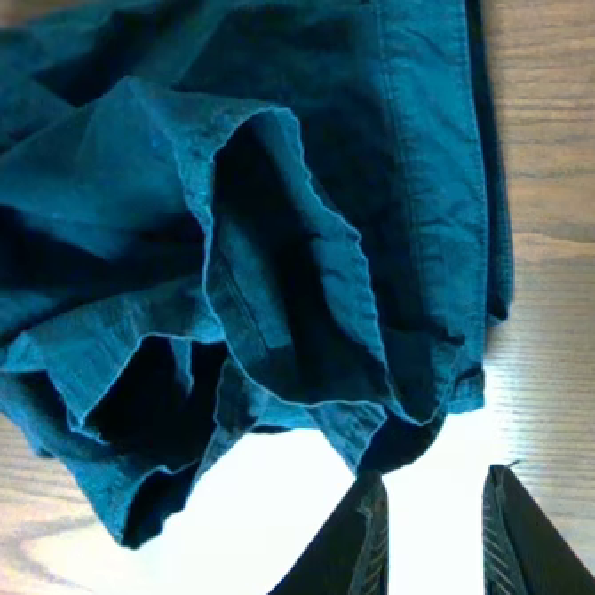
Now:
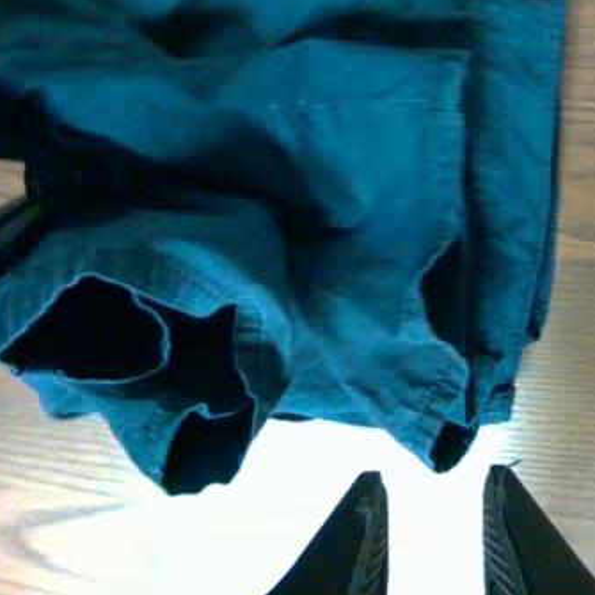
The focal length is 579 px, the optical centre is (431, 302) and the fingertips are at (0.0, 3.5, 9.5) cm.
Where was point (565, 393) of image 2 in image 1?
[550, 392]
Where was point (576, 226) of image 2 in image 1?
[552, 225]
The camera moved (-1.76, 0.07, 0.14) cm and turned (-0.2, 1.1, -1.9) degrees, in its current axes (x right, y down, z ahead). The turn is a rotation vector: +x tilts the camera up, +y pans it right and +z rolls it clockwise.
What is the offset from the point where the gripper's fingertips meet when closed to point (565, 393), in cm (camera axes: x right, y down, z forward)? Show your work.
Same point in image 1: (550, 392)
Lens distortion: small
Without the rotation = (550, 392) rotated by (0.2, -1.1, 1.9) degrees = (535, 393)
Shift in x = 535 - 565 = -30 px
Pixels from centre = 535 - 431 = 104 px
Depth = (focal length · move right - pixels from centre · move ahead) / shift = (579 · (-1.76) - 104 · 0.14) / (-30) = (-1019.04 - 14.56) / (-30) = -1033.6 / (-30) = 34.5 cm
Right of the camera = (x - centre x) · depth / focal length = (565 - 431) · 34.5 / 579 = 8.0 cm
Down from the camera = (y - centre y) · depth / focal length = (393 - 302) · 34.5 / 579 = 5.4 cm
Offset = (right, down, depth) - fingertips = (8.0, 5.4, 34.5) - (0.0, 3.5, 9.5) = (8.0, 1.9, 25.0) cm
If I closed now, would that point be between the fingertips? no
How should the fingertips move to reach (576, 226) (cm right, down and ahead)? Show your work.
Same point in image 1: (552, 225)
Lens distortion: small
Without the rotation = (552, 225) rotated by (0.2, -1.1, 1.9) degrees = (543, 227)
Shift in x = 543 - 576 = -33 px
Pixels from centre = 543 - 431 = 112 px
Depth = (focal length · move right - pixels from centre · move ahead) / shift = (579 · (-1.76) - 112 · 0.14) / (-33) = (-1019.04 - 15.68) / (-33) = -1034.72 / (-33) = 31.4 cm
Right of the camera = (x - centre x) · depth / focal length = (576 - 431) · 31.4 / 579 = 7.9 cm
Down from the camera = (y - centre y) · depth / focal length = (226 - 302) · 31.4 / 579 = -4.1 cm
Offset = (right, down, depth) - fingertips = (7.9, -4.1, 31.4) - (0.0, 3.5, 9.5) = (7.9, -7.6, 21.9) cm
If I closed now, would that point be between the fingertips? no
